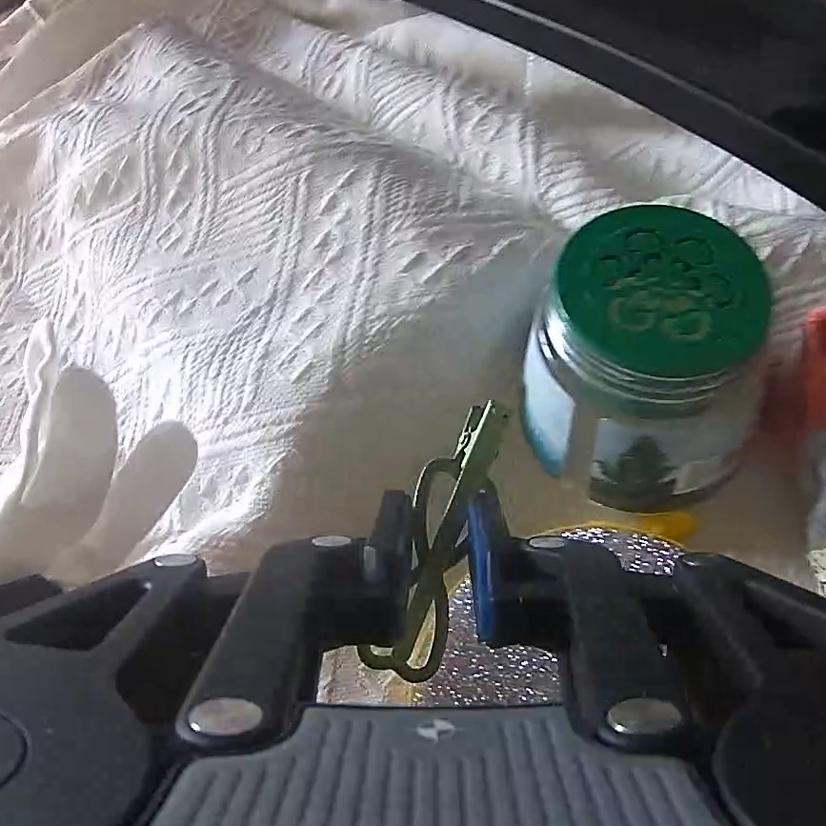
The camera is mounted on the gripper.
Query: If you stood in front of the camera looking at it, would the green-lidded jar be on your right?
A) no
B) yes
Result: A) no
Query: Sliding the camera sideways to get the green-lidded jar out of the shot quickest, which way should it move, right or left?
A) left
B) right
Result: A) left
